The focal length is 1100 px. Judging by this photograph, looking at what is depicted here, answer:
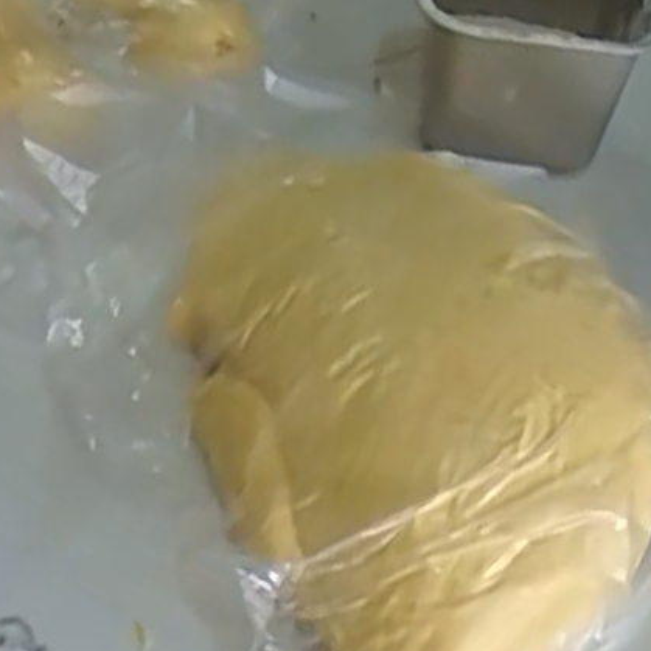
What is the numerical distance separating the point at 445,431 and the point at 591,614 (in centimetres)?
8.0

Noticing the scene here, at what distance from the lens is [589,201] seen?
21.96 inches

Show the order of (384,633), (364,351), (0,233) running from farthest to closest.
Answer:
1. (0,233)
2. (364,351)
3. (384,633)

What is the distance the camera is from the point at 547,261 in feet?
1.461

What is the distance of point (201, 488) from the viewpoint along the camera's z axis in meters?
0.430

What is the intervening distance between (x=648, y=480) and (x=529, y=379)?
0.200 feet

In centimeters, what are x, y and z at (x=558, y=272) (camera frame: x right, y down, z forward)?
(9.5, -2.2, 44.6)

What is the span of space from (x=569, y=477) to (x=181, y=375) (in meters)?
0.169

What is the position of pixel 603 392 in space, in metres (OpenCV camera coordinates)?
(0.104, 0.025, 0.407)

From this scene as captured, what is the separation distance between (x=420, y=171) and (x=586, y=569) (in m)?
0.199

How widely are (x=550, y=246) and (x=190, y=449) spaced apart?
0.170m

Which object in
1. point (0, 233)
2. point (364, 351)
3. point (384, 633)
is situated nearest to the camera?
point (384, 633)

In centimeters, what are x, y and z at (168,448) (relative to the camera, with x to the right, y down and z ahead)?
(-6.2, 4.9, 44.2)

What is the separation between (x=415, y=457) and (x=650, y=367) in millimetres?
110

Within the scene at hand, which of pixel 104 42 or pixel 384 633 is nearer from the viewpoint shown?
pixel 384 633

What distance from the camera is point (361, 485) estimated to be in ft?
1.279

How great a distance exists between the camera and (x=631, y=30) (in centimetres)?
52.8

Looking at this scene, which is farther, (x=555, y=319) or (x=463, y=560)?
(x=555, y=319)

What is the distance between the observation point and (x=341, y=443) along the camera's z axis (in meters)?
0.401

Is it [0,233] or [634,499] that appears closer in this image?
[634,499]

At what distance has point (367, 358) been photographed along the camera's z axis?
41.0cm

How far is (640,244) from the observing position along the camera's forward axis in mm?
537

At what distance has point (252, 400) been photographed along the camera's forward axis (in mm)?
428
